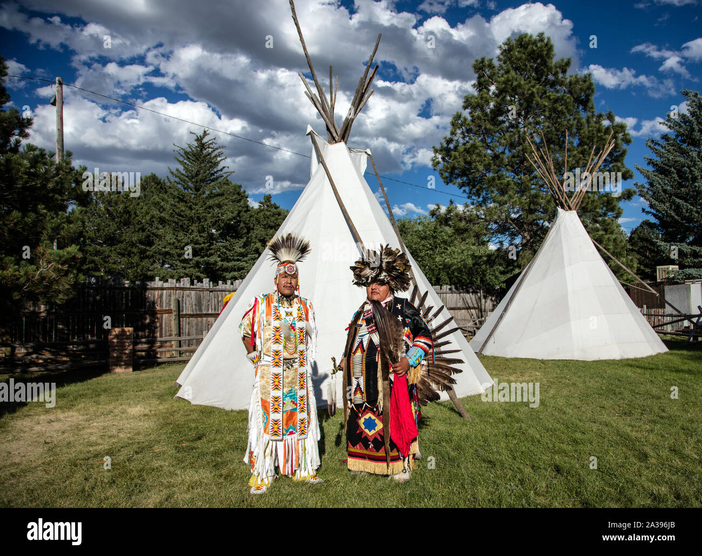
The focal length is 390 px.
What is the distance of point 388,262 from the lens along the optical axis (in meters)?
3.21

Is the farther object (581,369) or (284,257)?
(581,369)

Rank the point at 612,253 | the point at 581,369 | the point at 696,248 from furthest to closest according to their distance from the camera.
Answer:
1. the point at 696,248
2. the point at 612,253
3. the point at 581,369

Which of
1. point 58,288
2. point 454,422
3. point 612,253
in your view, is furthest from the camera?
point 612,253

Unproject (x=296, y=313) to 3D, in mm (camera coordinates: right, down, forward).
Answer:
(-458, 295, 3268)

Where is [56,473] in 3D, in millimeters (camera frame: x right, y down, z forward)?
(-2505, 1667, 3332)

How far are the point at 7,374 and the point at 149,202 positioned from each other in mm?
18646

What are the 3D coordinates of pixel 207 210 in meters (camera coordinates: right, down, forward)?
(-7.42, -3.48, 20.25)

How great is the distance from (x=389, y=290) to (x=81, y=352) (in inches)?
318

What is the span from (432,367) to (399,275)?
1.00 metres

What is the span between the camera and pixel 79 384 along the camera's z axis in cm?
678

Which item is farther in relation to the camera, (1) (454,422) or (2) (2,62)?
(2) (2,62)

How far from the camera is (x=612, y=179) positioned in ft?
56.5

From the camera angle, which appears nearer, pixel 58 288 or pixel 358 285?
pixel 358 285

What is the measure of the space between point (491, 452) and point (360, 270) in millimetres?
2123

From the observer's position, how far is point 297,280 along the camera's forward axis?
130 inches

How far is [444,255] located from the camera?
16.7 m

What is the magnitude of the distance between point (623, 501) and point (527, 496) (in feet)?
2.13

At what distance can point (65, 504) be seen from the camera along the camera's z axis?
2.82 meters

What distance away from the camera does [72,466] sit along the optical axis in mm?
3496

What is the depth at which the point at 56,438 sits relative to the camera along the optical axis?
4.23 m

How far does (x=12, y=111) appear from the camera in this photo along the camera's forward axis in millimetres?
5801

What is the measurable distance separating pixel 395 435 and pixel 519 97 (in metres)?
18.5
